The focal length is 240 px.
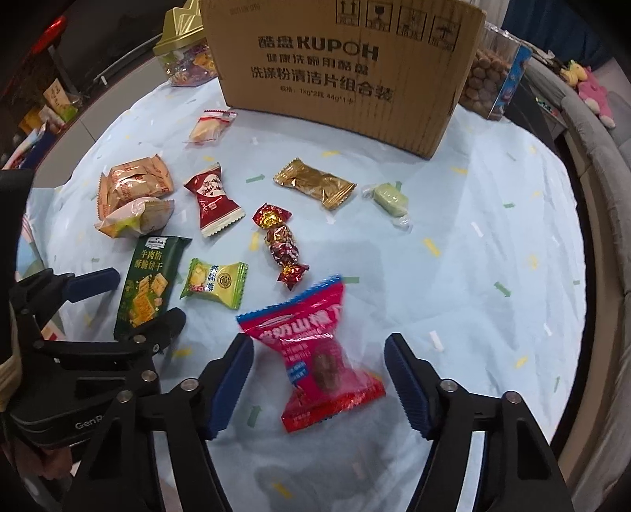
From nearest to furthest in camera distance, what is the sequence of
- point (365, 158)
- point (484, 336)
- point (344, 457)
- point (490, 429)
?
point (490, 429) → point (344, 457) → point (484, 336) → point (365, 158)

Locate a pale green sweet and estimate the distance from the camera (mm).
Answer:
(389, 201), 163 mm

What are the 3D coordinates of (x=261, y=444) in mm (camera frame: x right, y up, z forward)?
(-35, -104, 115)

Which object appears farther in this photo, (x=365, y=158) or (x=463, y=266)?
(x=365, y=158)

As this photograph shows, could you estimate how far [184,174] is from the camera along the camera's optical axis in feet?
0.63

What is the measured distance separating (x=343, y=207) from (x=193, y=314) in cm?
12.8

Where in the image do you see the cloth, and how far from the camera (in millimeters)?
(493,236), 160 millimeters

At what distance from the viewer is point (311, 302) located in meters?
0.11

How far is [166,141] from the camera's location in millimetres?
215

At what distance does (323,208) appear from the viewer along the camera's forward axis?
6.71 inches

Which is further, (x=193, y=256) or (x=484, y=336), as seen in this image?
(x=193, y=256)

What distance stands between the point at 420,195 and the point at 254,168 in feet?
0.45

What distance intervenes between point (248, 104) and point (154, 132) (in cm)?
14.0

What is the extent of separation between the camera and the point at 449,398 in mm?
66

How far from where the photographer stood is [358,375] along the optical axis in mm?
114

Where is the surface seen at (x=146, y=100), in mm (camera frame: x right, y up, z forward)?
(-317, 313, 274)

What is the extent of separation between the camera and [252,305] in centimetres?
14.7

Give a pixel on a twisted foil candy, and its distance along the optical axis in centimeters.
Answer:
(282, 246), 14.1 centimeters

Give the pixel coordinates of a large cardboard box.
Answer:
(339, 79)

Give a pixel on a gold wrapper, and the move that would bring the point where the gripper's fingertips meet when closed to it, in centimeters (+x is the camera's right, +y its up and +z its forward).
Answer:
(316, 183), offset (-0.4, 10.1, 4.2)

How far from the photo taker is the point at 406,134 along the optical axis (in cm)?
17.4

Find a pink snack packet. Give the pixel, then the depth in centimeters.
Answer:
(316, 362), 10.4 centimeters

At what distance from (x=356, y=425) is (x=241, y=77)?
12.03 inches
